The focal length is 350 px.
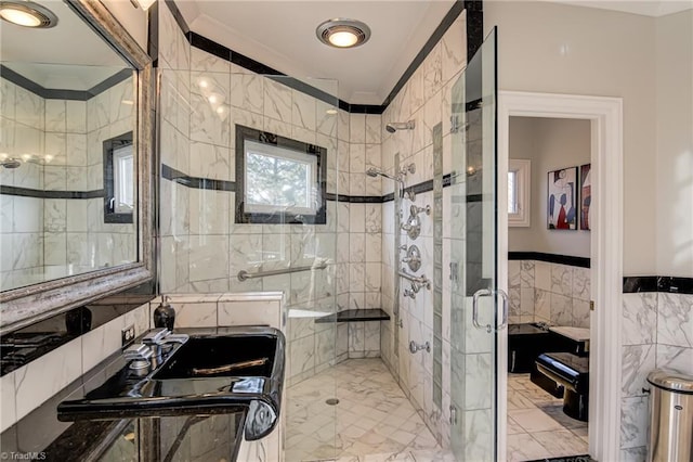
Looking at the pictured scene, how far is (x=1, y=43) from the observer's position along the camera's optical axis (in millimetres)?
790

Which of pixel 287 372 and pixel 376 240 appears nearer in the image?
pixel 287 372

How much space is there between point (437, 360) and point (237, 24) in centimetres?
269

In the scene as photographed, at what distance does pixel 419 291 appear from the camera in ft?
9.00

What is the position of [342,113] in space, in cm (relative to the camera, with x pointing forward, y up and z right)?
(372, 123, -4)

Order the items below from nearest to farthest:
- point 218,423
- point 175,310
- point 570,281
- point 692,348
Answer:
point 218,423 → point 175,310 → point 692,348 → point 570,281

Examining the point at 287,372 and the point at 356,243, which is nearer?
the point at 287,372

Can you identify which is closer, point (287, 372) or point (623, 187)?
point (623, 187)

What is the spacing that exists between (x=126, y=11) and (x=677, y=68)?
2.89 m

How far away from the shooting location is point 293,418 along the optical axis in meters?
2.26

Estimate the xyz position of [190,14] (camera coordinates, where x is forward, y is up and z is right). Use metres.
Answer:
(2.27, 1.38, -1.00)

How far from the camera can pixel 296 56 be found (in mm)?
3018

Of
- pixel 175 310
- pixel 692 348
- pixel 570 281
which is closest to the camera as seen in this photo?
pixel 175 310

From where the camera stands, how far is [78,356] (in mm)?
1061

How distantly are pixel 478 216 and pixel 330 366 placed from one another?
5.53ft

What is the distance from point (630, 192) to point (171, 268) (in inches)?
106

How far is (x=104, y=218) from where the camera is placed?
4.06ft

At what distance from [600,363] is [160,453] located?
2.36 m

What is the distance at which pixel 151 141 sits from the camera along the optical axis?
1.62m

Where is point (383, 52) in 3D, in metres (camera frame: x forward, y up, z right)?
(2.96, 1.49, 0.31)

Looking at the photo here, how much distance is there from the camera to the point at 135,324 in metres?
1.50

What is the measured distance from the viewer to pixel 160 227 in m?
1.82

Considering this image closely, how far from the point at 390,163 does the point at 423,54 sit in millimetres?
1171
